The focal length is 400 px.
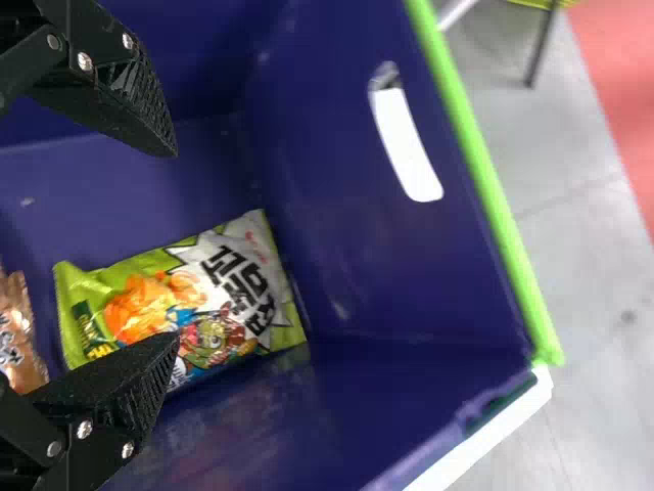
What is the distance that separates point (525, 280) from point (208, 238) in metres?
0.34

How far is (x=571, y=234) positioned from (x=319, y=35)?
1092 mm

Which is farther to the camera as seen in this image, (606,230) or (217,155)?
(606,230)

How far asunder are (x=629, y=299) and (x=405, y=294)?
125.4 cm

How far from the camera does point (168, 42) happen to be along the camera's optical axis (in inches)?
14.05

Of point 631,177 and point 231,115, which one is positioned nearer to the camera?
point 231,115

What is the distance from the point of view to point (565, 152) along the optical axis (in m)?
1.22

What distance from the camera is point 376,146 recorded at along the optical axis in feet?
1.08

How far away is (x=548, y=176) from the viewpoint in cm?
115.9

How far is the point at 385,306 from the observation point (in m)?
0.38

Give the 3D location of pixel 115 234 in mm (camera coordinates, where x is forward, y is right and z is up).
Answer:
(442, -238, 9)

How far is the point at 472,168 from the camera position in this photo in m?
0.26

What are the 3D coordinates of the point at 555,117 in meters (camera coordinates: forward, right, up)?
(1.232, 0.690, 0.390)

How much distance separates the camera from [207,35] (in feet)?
1.22

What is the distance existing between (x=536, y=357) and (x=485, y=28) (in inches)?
46.61

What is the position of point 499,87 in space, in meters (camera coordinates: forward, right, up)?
(1.131, 0.474, 0.441)

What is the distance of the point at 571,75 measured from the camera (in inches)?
51.87

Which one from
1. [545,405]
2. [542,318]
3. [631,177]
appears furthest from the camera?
[631,177]

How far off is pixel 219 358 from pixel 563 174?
45.94 inches

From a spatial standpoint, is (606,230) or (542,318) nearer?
(542,318)

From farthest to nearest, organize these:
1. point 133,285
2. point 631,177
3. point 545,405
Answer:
point 631,177
point 545,405
point 133,285

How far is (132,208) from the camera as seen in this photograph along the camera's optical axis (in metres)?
0.46

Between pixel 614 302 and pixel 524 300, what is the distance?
1.20m
